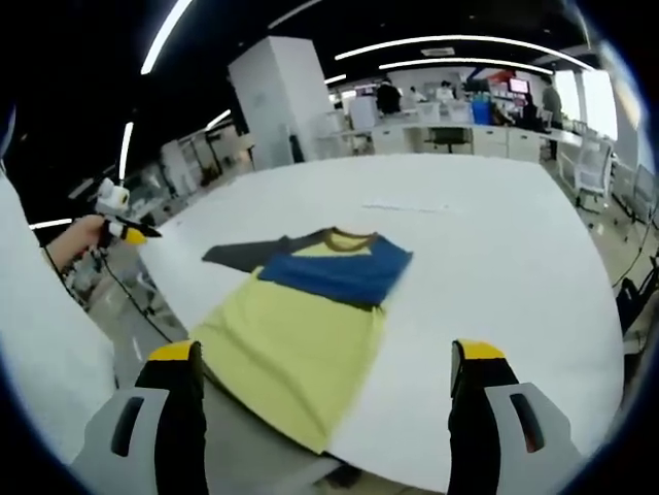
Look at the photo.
Does the camera see the shirt at [299, 331] at a greater distance than the point at [389, 144]? Return a boolean.
False
Does the camera see the point at [174, 200] at a greater distance than the point at [261, 142]? Return a boolean.
True
Does the camera see the point at [142, 248] at a greater distance than the point at [478, 150]? Return a boolean.
False
Does the camera see the point at [305, 172] at a greater distance than the point at [462, 133]? Return a boolean.
False
Estimate the true distance between the point at [305, 172] and the shirt at [299, 331]. Roughly is fine.
About 3 ft.
